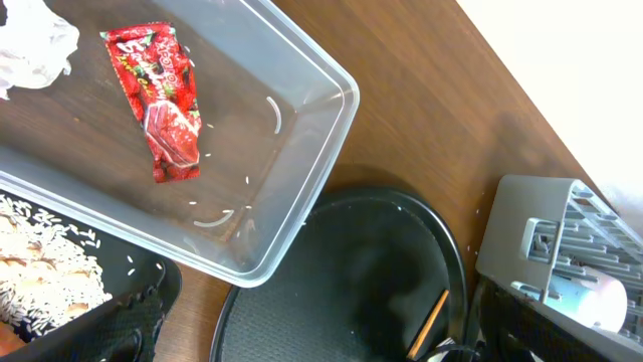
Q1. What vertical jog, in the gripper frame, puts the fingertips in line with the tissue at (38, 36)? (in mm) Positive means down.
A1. -64

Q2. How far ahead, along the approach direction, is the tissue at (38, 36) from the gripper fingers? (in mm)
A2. 187

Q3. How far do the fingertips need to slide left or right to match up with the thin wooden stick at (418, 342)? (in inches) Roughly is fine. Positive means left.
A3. -5

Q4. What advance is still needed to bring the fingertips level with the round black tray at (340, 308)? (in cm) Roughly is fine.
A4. 21

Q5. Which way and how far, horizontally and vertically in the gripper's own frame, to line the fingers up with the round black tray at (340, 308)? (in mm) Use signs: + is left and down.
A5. [-21, 230]

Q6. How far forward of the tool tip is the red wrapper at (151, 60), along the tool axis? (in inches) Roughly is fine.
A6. 9

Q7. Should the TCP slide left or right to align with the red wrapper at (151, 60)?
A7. left

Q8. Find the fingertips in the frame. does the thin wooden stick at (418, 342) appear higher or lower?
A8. lower

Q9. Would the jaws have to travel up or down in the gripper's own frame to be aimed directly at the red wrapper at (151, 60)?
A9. up

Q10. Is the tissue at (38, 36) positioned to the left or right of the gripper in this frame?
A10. left

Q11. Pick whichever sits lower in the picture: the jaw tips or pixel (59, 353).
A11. pixel (59, 353)

